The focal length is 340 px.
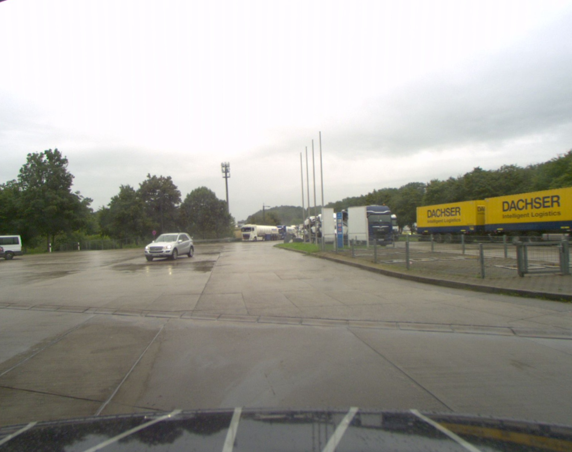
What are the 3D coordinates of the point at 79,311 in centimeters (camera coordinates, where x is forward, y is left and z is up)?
(706, 467, -192)

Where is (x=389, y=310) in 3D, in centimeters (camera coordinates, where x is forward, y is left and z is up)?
(723, -202, -171)

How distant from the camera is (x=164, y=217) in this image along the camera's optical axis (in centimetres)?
5551

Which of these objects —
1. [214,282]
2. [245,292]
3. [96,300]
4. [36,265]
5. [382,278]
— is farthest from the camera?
[36,265]

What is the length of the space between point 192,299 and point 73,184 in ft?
144

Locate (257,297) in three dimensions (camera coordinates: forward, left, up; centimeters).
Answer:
(871, 78, -183)

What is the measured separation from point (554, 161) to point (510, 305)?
48.9 m

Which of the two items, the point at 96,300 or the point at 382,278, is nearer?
the point at 96,300

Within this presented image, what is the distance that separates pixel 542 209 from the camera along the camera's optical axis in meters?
27.5

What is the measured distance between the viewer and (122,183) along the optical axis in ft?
173

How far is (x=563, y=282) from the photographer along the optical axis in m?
9.53

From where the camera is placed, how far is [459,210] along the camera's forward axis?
114 feet

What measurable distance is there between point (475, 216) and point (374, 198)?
47.0 metres

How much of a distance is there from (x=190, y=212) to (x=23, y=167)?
96.0ft

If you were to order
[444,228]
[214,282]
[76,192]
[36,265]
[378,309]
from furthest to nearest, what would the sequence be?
[76,192], [444,228], [36,265], [214,282], [378,309]

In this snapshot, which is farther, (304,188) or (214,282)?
(304,188)

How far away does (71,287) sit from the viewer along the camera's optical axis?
10.5m

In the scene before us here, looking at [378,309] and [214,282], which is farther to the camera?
[214,282]

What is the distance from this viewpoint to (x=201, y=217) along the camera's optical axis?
6163 cm

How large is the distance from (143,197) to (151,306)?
51.5 metres

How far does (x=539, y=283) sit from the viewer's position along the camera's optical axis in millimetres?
9252

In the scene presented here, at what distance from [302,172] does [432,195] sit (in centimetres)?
3261

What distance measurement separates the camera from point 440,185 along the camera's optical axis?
60.7 m
